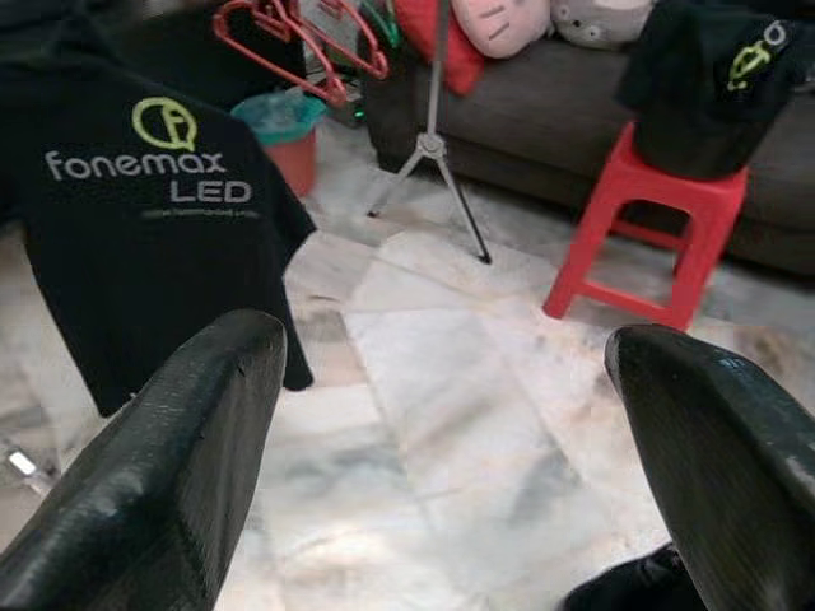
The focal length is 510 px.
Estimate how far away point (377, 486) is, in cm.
98.6
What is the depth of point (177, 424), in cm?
6.0
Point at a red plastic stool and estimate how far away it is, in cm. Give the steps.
Position in the image: (711, 204)
Endpoints: (583, 214), (711, 269)
Size in pixels = sqrt((711 - 583)**2 + (269 - 214)**2) = 139 px
Physical size ~ 30.0 cm
Depth = focal length * physical size / size in pixels = 510 * 30.0 / 139 = 110.1 cm
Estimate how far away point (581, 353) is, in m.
1.26
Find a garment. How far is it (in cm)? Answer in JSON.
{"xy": [111, 178], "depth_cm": 63.4}
